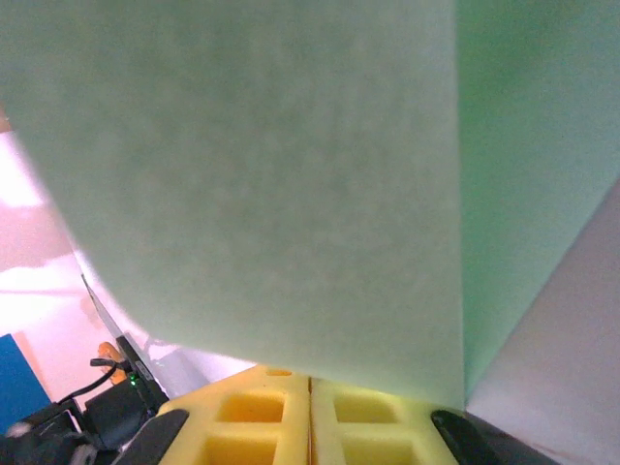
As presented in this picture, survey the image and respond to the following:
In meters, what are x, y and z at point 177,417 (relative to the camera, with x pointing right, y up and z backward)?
(-0.021, -0.030, -0.062)

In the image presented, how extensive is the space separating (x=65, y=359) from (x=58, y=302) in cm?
11.1

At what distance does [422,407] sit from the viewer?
2.56 inches

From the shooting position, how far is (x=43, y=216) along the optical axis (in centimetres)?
59.5

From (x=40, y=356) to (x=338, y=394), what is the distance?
75.2 cm

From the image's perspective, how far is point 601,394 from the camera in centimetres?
4.5

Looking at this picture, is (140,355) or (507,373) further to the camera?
(140,355)

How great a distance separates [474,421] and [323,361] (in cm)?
4.5

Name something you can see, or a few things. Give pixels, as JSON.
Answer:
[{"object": "paper plane", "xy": [242, 175]}]

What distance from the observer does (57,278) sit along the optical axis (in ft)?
2.065

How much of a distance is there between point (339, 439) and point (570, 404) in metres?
0.031

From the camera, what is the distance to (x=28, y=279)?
60.1 cm

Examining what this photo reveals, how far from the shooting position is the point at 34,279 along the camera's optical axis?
0.606 metres

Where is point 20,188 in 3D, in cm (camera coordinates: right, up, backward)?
(-43.3, 6.7, -56.7)

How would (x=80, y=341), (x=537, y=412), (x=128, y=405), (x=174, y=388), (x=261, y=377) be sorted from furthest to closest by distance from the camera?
(x=80, y=341) → (x=128, y=405) → (x=174, y=388) → (x=261, y=377) → (x=537, y=412)

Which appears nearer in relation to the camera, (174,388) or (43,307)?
(174,388)

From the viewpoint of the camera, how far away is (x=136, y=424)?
40.8 centimetres

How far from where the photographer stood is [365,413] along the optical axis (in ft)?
0.225
